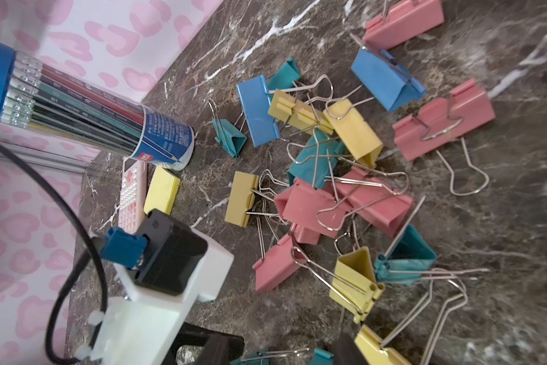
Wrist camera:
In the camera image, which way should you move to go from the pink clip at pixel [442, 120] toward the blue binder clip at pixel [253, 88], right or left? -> Left
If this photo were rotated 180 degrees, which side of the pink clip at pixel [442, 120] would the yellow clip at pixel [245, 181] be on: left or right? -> Right
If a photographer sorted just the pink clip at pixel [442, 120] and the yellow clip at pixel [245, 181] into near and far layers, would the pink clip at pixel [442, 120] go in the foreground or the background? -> The foreground
